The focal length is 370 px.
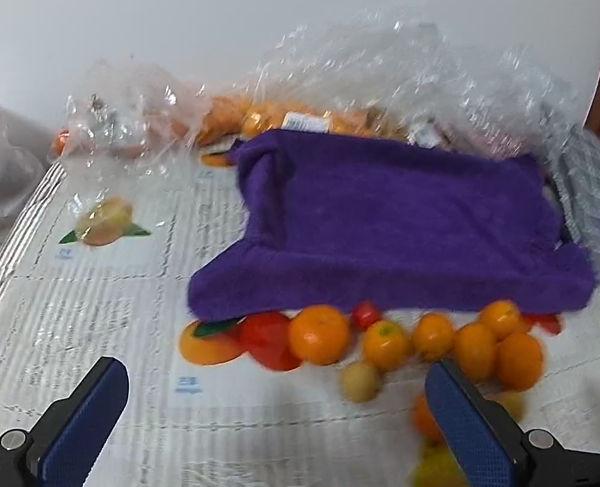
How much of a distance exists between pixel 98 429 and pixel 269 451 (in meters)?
0.133

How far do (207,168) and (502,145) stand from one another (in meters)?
0.397

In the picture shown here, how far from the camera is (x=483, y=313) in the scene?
0.832ft

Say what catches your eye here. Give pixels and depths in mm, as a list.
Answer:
- small yellowish fruit [361, 381]: 209 mm
- purple towel [392, 225]: 347 mm

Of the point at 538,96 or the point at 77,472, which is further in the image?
the point at 538,96

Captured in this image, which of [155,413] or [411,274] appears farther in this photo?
[411,274]

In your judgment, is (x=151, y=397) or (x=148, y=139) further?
(x=148, y=139)

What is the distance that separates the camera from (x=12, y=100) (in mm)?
440

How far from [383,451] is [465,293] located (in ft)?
0.454

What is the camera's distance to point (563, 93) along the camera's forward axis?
41.7 cm

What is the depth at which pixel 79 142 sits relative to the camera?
0.996ft

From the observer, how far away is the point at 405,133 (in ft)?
1.462

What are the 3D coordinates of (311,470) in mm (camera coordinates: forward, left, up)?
(180, -8, -127)

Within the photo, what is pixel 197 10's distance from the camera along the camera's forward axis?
42.4 centimetres

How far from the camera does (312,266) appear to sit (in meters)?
0.254

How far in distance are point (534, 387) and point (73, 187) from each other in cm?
42.8

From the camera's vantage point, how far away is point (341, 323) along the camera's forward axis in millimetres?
230

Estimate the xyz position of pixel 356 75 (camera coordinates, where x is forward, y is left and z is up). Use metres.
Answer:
(0.467, -0.079, 0.231)
